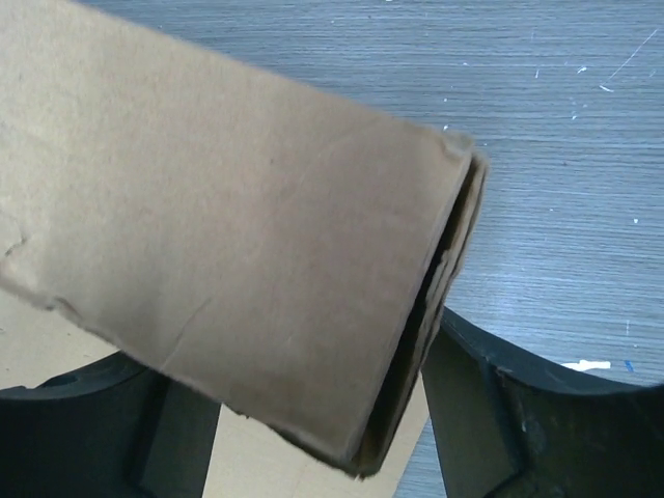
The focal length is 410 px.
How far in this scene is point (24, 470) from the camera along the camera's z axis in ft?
0.173

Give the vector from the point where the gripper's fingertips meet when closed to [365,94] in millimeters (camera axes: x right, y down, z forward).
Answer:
(27, -119, 110)

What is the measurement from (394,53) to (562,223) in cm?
14.8

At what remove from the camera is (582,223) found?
0.790 ft

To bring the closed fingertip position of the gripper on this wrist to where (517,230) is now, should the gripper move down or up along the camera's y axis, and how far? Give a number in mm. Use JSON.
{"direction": "up", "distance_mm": 32}

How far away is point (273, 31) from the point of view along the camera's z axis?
10.56 inches

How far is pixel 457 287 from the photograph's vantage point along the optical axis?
250 millimetres

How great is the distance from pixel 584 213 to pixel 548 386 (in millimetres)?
215

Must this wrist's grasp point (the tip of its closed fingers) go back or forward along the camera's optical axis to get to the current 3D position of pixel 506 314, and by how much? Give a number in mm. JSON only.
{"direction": "forward", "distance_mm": 97}

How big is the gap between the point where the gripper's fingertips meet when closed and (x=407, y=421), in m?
0.145

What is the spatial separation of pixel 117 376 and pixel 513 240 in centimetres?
23.0

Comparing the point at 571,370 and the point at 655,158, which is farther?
the point at 655,158

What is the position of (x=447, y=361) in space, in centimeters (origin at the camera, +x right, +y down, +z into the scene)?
(3.3, 2.9, 11.0)

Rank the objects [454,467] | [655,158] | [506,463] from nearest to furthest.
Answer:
[506,463] → [454,467] → [655,158]

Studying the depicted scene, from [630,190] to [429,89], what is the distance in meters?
0.133

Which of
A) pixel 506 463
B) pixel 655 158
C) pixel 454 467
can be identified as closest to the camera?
pixel 506 463

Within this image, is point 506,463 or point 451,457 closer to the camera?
point 506,463

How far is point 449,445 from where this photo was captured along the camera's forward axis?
108 millimetres

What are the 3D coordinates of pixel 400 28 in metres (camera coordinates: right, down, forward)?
(0.047, -0.143, 0.257)

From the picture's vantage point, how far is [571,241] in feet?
0.793

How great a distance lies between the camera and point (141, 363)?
0.269 feet

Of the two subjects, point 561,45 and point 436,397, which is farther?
point 561,45

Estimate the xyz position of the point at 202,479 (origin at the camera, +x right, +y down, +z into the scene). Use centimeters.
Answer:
(-3.5, 6.3, 11.3)

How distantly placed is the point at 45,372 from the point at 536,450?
33.0 centimetres

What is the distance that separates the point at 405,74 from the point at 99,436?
0.254 m

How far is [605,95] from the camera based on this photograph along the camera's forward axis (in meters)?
0.240

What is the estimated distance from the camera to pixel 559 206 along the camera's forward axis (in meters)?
0.243
